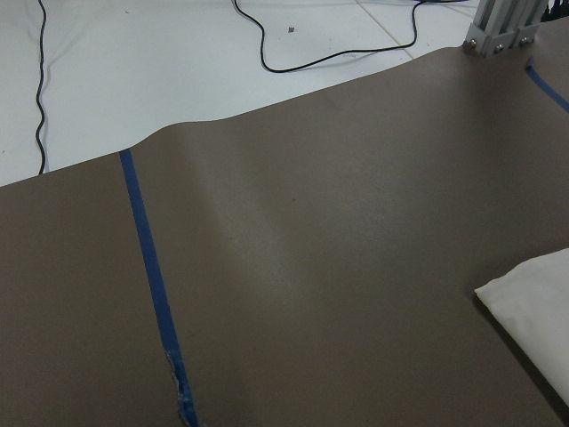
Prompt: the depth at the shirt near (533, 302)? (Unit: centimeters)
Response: Around 27.8 centimeters.

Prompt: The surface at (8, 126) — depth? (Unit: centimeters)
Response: Close to 56.2 centimeters.

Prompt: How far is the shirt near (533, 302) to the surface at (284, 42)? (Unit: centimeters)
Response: Around 52.4 centimeters.

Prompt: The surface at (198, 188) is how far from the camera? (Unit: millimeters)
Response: Roughly 350 millimeters from the viewpoint.

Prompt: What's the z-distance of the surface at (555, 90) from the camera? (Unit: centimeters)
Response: About 39.9 centimeters.

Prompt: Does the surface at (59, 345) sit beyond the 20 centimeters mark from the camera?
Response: yes

